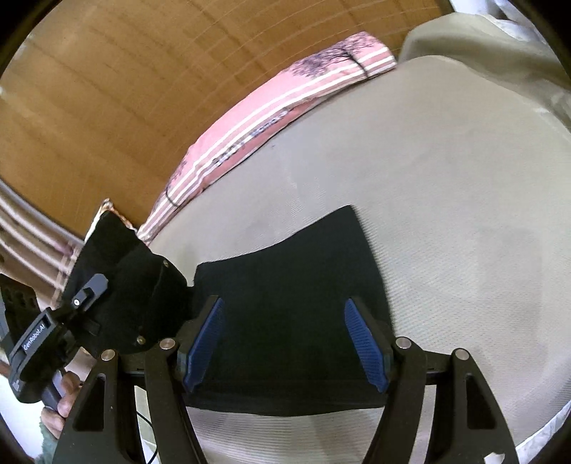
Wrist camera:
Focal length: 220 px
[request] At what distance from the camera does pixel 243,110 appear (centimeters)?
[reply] 41.8 cm
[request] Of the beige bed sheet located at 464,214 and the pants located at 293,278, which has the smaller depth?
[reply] The beige bed sheet
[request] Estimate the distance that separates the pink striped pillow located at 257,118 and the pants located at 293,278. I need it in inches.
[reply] 13.7 in
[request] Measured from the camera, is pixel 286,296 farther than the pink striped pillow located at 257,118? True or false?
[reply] False
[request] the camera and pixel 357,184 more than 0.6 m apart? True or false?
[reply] False
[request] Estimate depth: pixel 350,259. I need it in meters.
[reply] 0.215 m
